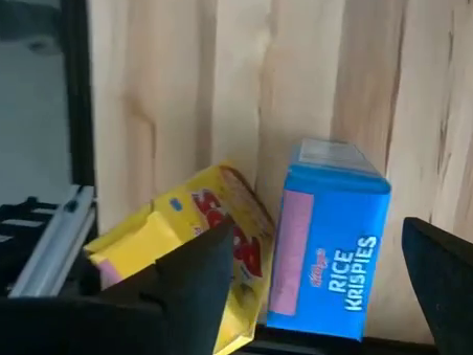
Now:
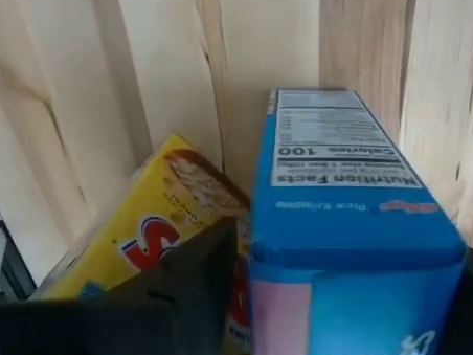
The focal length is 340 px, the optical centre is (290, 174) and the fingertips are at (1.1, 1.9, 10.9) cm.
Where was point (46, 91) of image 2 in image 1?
[154, 118]
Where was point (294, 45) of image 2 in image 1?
[316, 109]
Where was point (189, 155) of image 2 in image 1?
[235, 172]
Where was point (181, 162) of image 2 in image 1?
[229, 173]
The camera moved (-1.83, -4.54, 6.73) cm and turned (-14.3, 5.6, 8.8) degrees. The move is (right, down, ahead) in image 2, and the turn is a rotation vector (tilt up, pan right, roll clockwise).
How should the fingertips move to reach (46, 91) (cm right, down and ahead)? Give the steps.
Same point in image 1: (154, 118)
Lens distortion: small
With the camera's turn undone = (154, 118) rotated by (14.3, -5.6, -8.8) degrees = (87, 48)
Parallax in y = 48 - 91 = -43 px
Pixels from centre = 48 - 174 = -126 px
Depth = (focal length × move down - pixels from centre × move ahead) / parallax = (340 × (-4.54) - (-126) × 6.73) / (-43) = (-1543.6 - (-847.98)) / (-43) = -695.62 / (-43) = 16.2 cm
Right of the camera ≈ -11.8 cm
Down from the camera ≈ -4.0 cm
Offset = (right, down, depth) - fingertips = (-11.8, -4.0, 16.2) - (1.1, 1.9, 10.9) = (-12.9, -5.9, 5.3) cm
Between the fingers? no
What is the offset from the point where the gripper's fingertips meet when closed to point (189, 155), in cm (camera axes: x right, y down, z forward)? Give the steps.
Same point in image 1: (235, 172)
Lens distortion: small
With the camera's turn undone = (235, 172) rotated by (14.3, -5.6, -8.8) degrees = (192, 96)
Parallax in y = 96 - 155 = -59 px
Pixels from centre = 96 - 174 = -78 px
Depth = (focal length × move down - pixels from centre × move ahead) / parallax = (340 × (-4.54) - (-78) × 6.73) / (-59) = (-1543.6 - (-524.94)) / (-59) = -1018.66 / (-59) = 17.3 cm
Right of the camera = (x - centre x) × depth / focal length = (189 - 290) × 17.3 / 340 = -5.1 cm
Down from the camera = (y - centre y) × depth / focal length = (155 - 174) × 17.3 / 340 = -1.0 cm
Offset = (right, down, depth) - fingertips = (-5.1, -1.0, 17.3) - (1.1, 1.9, 10.9) = (-6.2, -2.9, 6.4) cm
Between the fingers? no
